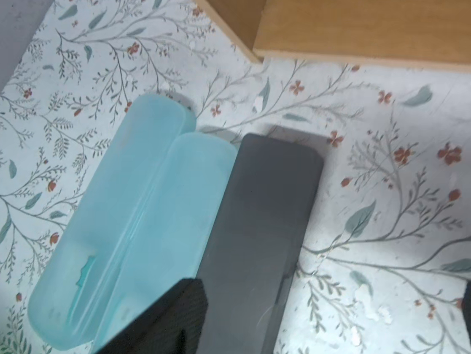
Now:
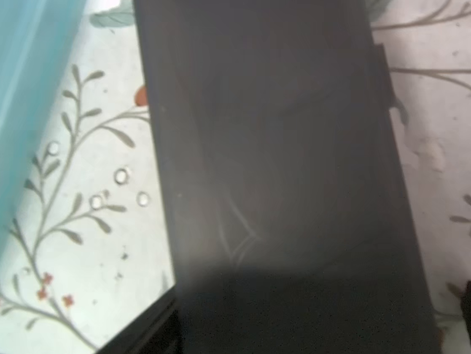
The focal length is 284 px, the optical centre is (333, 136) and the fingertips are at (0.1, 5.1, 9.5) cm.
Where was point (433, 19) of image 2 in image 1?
[385, 238]
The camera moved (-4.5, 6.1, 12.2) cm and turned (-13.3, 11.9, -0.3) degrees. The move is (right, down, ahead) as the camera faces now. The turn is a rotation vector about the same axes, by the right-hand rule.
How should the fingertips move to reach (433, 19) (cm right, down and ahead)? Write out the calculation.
Same point in image 1: (385, 238)
Lens distortion: small, but non-square pixels can throw off triangulation
Depth ≈ 10.8 cm
Right of the camera ≈ 3.8 cm
Down from the camera ≈ -4.2 cm
Offset = (right, down, depth) - fingertips = (3.8, -4.2, 10.8) - (0.1, 5.1, 9.5) = (3.7, -9.3, 1.3) cm
Is that point where the fingertips would close? no
